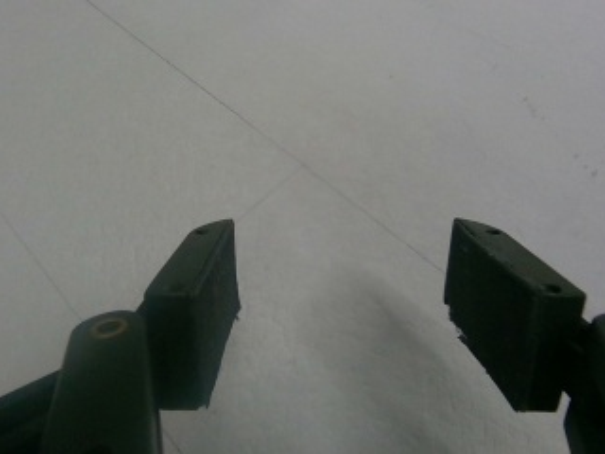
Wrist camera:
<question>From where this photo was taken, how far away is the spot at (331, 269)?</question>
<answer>~140 millimetres</answer>
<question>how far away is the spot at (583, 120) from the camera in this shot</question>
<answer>~167 millimetres</answer>
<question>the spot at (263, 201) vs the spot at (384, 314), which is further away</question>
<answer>the spot at (263, 201)</answer>
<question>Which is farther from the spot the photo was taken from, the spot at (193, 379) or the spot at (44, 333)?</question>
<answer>the spot at (44, 333)</answer>
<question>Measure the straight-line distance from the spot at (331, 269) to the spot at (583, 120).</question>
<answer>~124 millimetres</answer>
